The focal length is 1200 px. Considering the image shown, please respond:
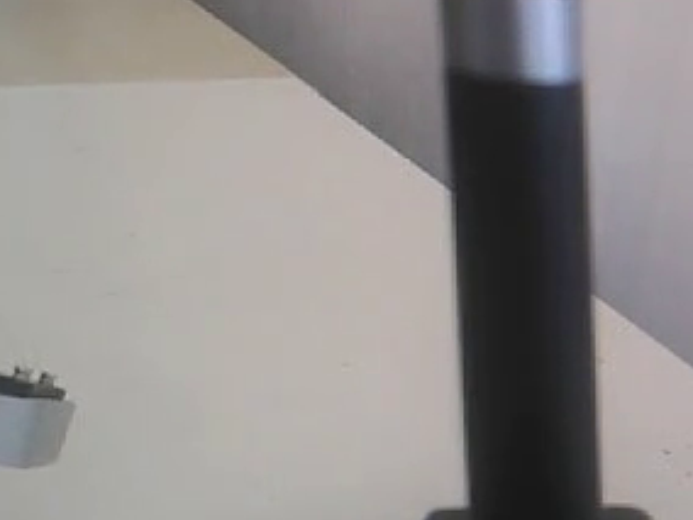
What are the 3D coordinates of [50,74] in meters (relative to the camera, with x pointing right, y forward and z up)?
(-0.259, 1.126, 0.164)

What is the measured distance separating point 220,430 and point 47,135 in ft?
1.428

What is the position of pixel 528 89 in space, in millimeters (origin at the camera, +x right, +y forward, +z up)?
(12, 81, 12)

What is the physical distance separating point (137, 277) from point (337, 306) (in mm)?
122

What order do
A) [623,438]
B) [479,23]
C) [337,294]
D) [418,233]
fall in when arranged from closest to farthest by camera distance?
[479,23] < [623,438] < [337,294] < [418,233]

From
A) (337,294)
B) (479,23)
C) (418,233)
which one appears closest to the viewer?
(479,23)

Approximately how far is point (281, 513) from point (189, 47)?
79.5cm

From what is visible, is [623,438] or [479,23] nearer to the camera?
[479,23]

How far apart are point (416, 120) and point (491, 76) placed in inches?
44.96

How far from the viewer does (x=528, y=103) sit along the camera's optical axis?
8.2 centimetres

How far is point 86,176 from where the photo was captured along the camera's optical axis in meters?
0.900

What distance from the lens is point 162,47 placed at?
4.103 ft

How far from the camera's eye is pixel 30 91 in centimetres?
106.8

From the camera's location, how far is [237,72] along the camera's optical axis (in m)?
1.204

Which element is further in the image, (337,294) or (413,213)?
(413,213)

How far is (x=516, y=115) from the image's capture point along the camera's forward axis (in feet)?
0.269

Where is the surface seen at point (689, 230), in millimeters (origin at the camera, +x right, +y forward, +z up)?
(246, 843, 21)

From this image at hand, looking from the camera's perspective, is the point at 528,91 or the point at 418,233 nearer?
the point at 528,91

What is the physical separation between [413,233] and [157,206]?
178mm

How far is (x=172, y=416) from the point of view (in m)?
0.619

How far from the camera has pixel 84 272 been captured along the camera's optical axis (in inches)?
29.92

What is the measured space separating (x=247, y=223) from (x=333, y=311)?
140 mm

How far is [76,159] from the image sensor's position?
0.933 meters
